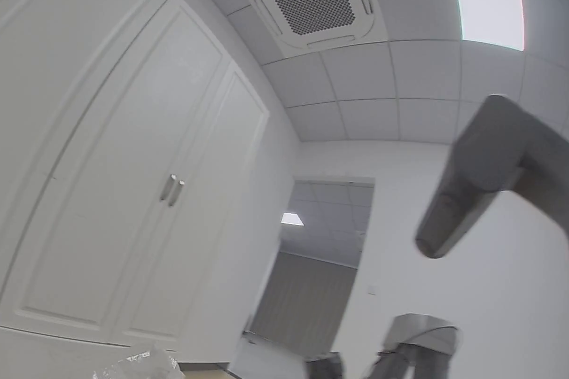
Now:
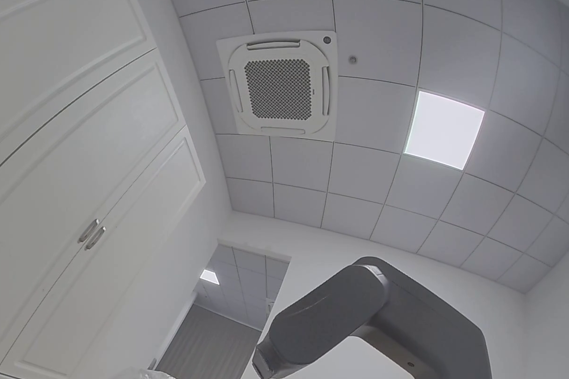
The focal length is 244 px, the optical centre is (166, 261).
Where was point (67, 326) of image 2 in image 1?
[167, 287]
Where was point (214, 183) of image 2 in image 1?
[274, 118]
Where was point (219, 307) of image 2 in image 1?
[307, 250]
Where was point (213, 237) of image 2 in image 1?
[288, 175]
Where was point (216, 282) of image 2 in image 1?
[300, 223]
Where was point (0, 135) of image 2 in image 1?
[56, 117]
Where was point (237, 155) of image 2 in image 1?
[291, 81]
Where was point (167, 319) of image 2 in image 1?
[258, 269]
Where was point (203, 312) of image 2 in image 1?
[290, 258]
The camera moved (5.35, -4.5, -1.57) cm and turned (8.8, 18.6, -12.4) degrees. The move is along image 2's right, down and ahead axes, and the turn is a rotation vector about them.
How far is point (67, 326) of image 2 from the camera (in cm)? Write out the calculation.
Same point in image 1: (167, 287)
Lens distortion: too large to triangulate
Depth ≈ 90.2 cm
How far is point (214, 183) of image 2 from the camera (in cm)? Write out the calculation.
Same point in image 1: (274, 118)
Lens distortion: too large to triangulate
Depth ≈ 265.3 cm
